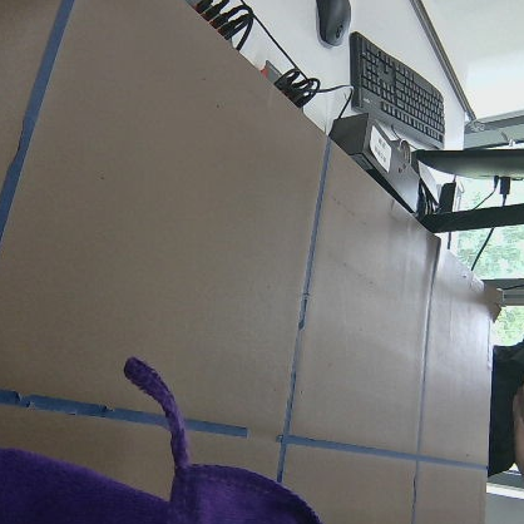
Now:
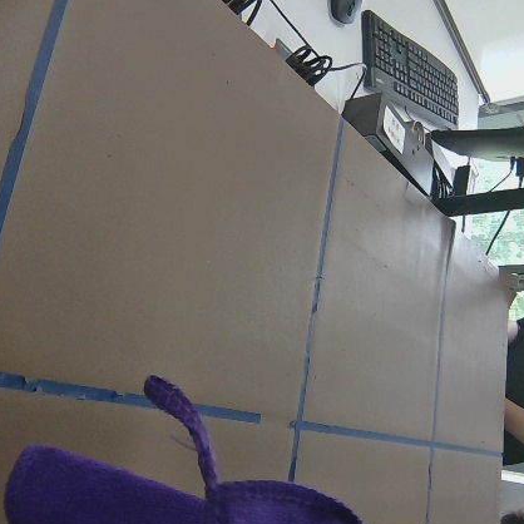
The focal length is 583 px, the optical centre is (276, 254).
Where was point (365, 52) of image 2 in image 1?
[353, 72]
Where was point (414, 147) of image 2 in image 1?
[400, 165]
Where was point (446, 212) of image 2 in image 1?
[432, 229]
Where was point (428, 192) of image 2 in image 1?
[414, 209]
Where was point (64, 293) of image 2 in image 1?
[57, 311]
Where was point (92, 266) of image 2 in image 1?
[84, 284]
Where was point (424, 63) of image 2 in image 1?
[411, 83]
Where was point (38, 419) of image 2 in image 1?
[30, 433]
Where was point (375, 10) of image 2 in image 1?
[363, 32]
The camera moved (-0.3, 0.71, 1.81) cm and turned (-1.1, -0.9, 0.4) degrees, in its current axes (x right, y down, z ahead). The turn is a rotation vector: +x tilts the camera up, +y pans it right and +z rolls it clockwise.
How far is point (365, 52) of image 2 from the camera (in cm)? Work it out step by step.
In image 1: (353, 72)
Lens distortion: small
Corrected for the turn = (353, 72) rotated by (1.1, 0.9, -0.4) degrees = (362, 59)
Disparity in y = 59 - 52 = 7 px, too small to triangulate
Depth ≈ 104.6 cm
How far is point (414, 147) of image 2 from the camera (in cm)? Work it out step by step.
In image 1: (400, 165)
Lens distortion: small
Corrected for the turn = (400, 165) rotated by (1.1, 0.9, -0.4) degrees = (409, 152)
Disparity in x = 409 - 414 = -5 px, too small to triangulate
Depth ≈ 105.7 cm
